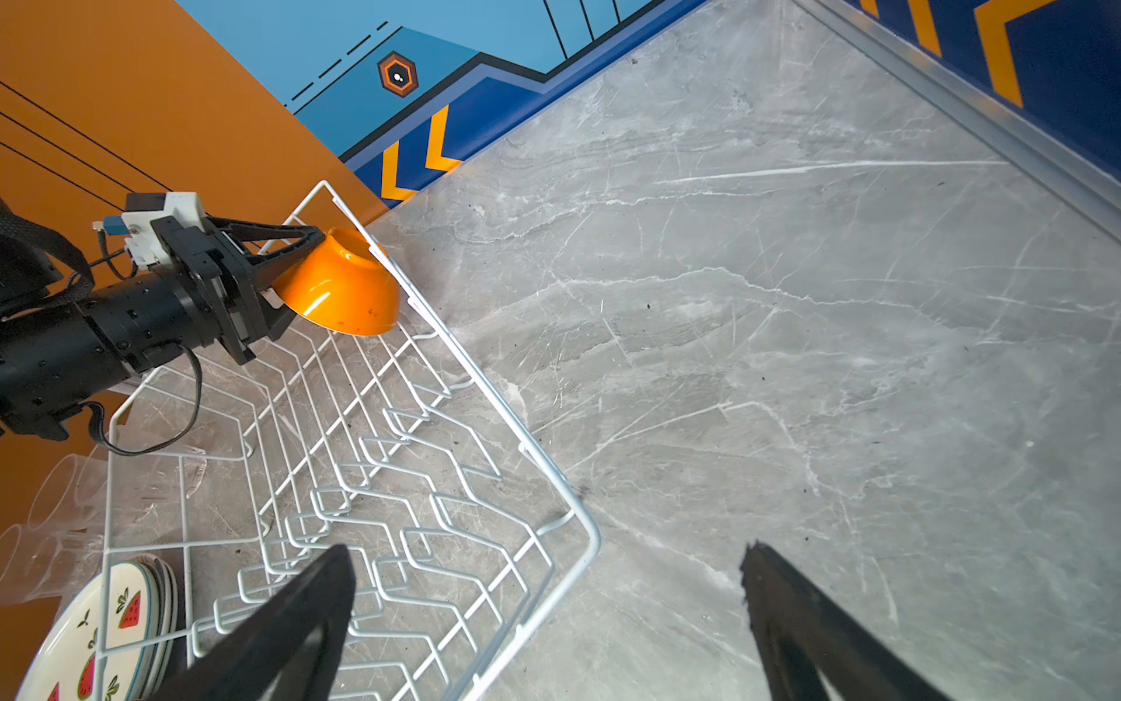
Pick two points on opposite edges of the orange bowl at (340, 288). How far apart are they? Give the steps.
Real size: about 7.5 cm
Edge pixels: (315, 322), (379, 262)
Size in pixels = sqrt((379 - 315)^2 + (322 - 262)^2) = 88 px
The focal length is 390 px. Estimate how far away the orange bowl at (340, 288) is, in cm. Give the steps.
Depth = focal length * real size / size in pixels = 390 * 7.5 / 88 = 33.2 cm
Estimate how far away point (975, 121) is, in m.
0.275
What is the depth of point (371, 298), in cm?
36.9
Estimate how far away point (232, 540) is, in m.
0.428
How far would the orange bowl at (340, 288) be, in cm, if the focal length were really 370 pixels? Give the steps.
Depth = focal length * real size / size in pixels = 370 * 7.5 / 88 = 31.5 cm
